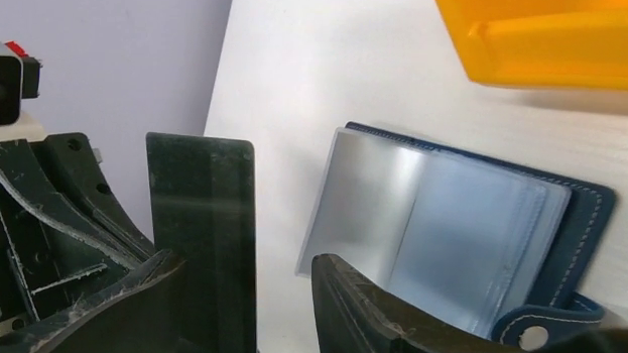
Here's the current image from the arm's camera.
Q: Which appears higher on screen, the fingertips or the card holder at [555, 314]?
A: the fingertips
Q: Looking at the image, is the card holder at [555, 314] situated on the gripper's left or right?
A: right
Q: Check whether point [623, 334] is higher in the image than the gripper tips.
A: no
